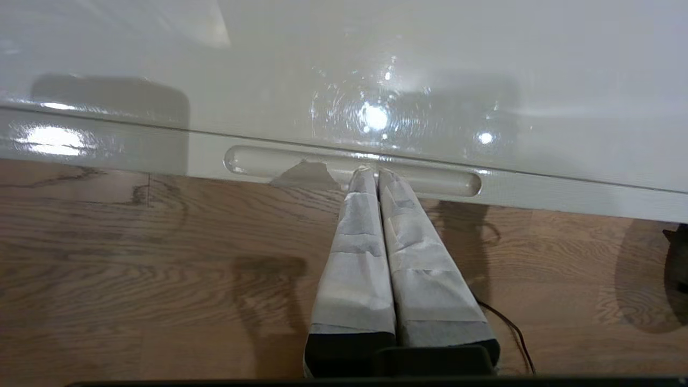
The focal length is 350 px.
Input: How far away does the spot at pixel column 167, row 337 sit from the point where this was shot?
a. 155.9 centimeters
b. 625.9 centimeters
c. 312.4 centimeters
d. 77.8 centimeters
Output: d.
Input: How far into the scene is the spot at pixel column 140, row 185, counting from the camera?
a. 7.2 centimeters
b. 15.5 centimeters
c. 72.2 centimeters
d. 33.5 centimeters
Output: c.
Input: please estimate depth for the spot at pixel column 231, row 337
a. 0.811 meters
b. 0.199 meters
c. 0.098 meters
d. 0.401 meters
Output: a.
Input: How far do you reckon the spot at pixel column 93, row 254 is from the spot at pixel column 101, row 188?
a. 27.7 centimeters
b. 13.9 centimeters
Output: b.
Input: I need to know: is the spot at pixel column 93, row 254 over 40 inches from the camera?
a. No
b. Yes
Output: a.
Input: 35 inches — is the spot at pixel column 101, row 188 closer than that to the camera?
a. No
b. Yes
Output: b.
